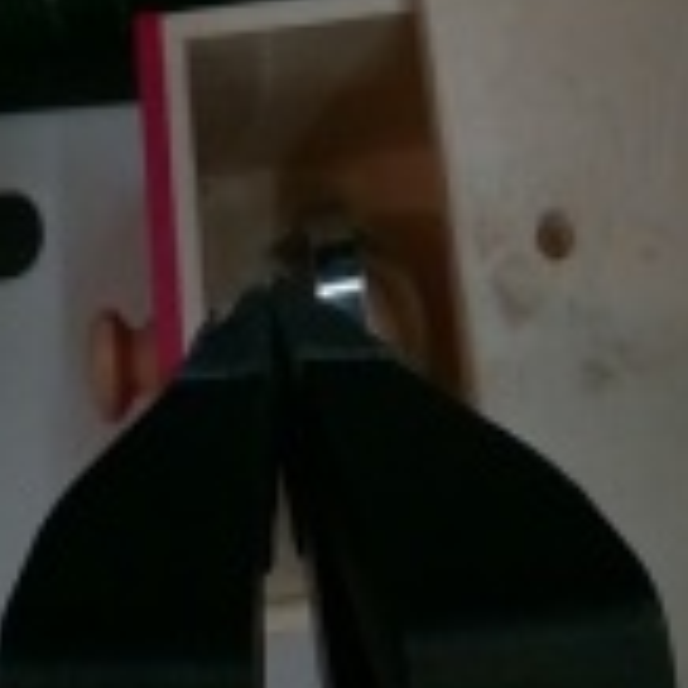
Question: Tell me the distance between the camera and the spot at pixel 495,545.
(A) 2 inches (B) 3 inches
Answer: B

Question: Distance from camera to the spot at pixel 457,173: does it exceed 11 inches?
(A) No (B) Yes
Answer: A

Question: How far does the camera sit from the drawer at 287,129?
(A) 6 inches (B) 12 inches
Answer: B

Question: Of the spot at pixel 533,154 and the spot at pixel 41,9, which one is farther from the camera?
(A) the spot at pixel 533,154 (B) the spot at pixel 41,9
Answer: B

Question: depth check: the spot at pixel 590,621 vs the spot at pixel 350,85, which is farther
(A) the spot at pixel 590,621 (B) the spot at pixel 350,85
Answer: B

